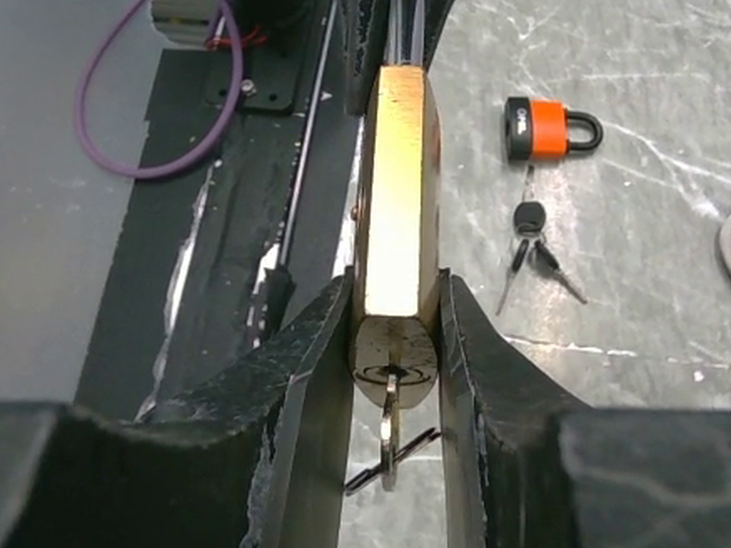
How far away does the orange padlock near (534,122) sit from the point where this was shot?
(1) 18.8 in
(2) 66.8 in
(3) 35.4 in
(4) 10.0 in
1
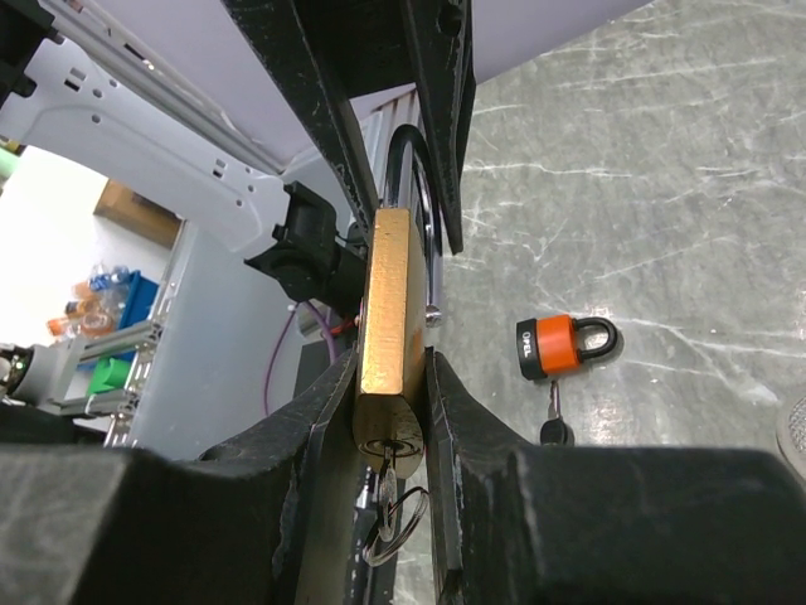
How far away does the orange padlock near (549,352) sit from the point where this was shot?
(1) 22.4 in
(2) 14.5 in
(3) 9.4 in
2
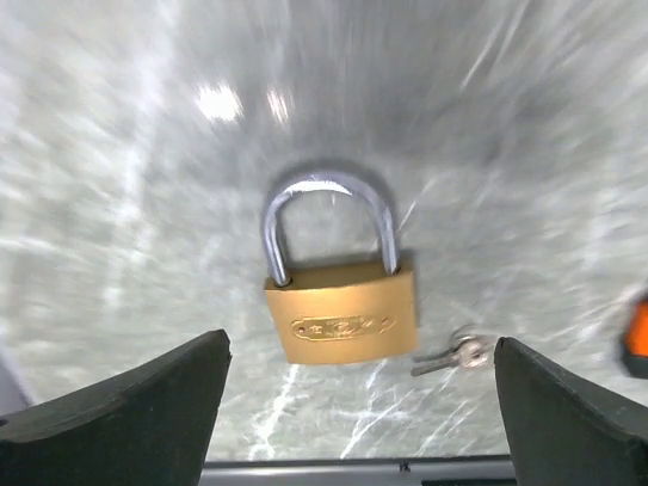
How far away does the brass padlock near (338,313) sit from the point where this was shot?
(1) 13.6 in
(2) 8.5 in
2
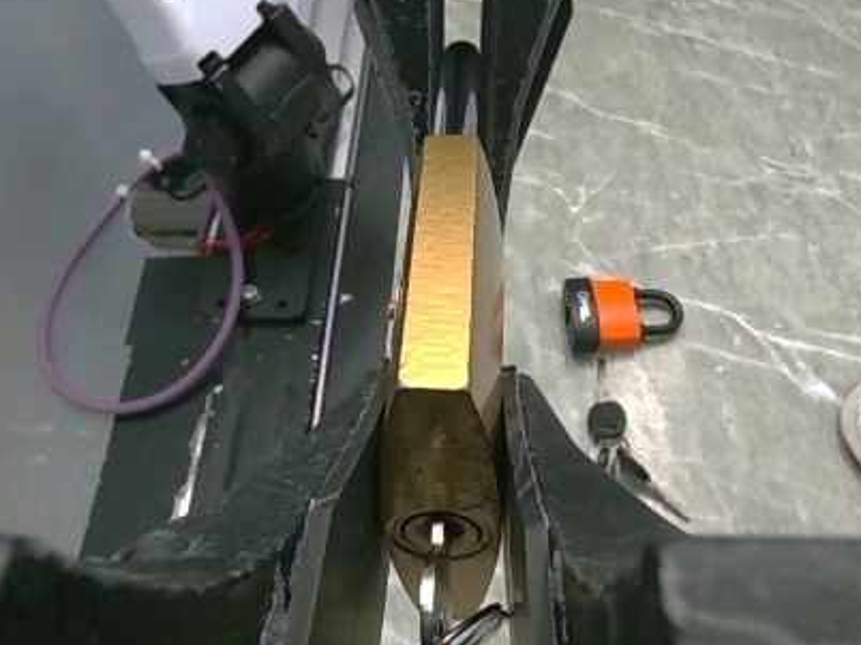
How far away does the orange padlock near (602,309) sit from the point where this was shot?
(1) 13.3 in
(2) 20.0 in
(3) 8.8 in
2
